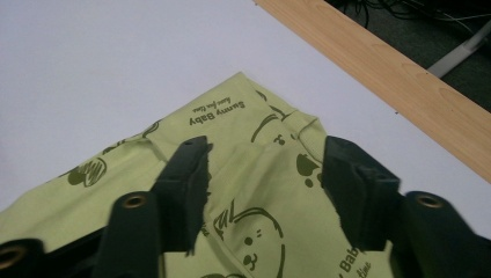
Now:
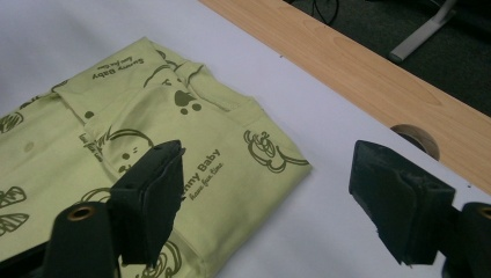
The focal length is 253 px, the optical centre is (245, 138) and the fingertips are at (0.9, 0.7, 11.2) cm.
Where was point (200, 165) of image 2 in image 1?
[342, 261]
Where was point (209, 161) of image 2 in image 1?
[351, 258]
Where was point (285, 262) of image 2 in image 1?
out of view
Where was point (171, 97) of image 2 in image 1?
[293, 163]
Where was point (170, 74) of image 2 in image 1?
[282, 128]
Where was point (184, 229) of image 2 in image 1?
out of view
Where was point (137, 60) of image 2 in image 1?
[237, 103]
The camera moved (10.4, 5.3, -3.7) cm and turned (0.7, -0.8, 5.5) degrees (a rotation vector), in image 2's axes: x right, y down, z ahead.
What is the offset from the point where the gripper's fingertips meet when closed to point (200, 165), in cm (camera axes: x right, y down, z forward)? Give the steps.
Same point in image 1: (342, 261)
Lens distortion: small
Without the rotation = (342, 261) rotated by (-0.7, 0.8, -5.5) degrees = (358, 255)
Parallax in x = 358 − 200 = 158 px
Pixels from centre = 358 − 245 = 113 px
Depth = (focal length × move right − pixels from centre × move ahead) ÷ parallax = (253 × 10.4 − 113 × (-3.7)) ÷ 158 = (2631.2 − (-418.1)) ÷ 158 = 3049.3 ÷ 158 = 19.3 cm
Right of the camera = (x − centre x) × depth ÷ focal length = (200 − 245) × 19.3 ÷ 253 = -3.4 cm
Down from the camera = (y − centre y) × depth ÷ focal length = (165 − 138) × 19.3 ÷ 253 = 2.1 cm
Offset = (right, down, depth) − fingertips = (-3.4, 2.1, 19.3) − (0.9, 0.7, 11.2) = (-4.3, 1.4, 8.1) cm
Between the fingers? no
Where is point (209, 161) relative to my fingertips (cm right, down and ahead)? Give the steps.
Same point in image 1: (351, 258)
Lens distortion: small
Without the rotation = (351, 258) rotated by (-0.7, 0.8, -5.5) degrees = (367, 252)
Parallax in x = 367 − 209 = 158 px
Pixels from centre = 367 − 245 = 122 px
Depth = (focal length × move right − pixels from centre × move ahead) ÷ parallax = (253 × 10.4 − 122 × (-3.7)) ÷ 158 = (2631.2 − (-451.4)) ÷ 158 = 3082.6 ÷ 158 = 19.5 cm
Right of the camera = (x − centre x) × depth ÷ focal length = (209 − 245) × 19.5 ÷ 253 = -2.8 cm
Down from the camera = (y − centre y) × depth ÷ focal length = (161 − 138) × 19.5 ÷ 253 = 1.8 cm
Offset = (right, down, depth) − fingertips = (-2.8, 1.8, 19.5) − (0.9, 0.7, 11.2) = (-3.7, 1.1, 8.3) cm
Between the fingers? no
